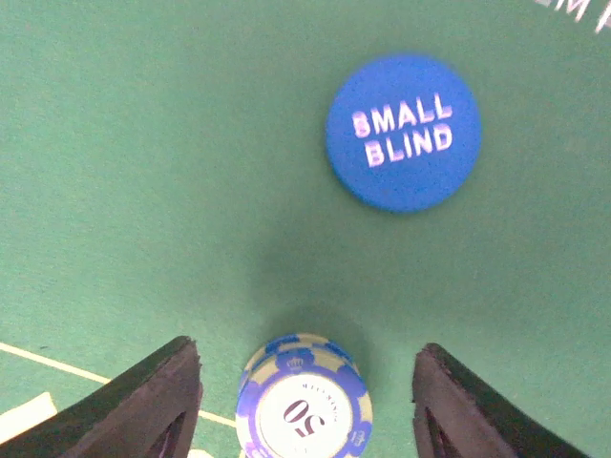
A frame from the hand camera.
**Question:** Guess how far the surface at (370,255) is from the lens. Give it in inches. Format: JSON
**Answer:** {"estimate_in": 4.8}

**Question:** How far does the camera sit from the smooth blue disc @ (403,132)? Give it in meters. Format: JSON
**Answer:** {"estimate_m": 0.116}

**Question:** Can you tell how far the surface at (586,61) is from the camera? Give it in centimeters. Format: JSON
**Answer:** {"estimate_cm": 12.1}

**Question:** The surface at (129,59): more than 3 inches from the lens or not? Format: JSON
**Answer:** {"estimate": true}

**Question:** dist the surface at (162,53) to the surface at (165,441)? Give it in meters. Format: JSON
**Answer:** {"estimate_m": 0.109}

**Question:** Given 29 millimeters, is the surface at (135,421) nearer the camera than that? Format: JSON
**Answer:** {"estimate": false}

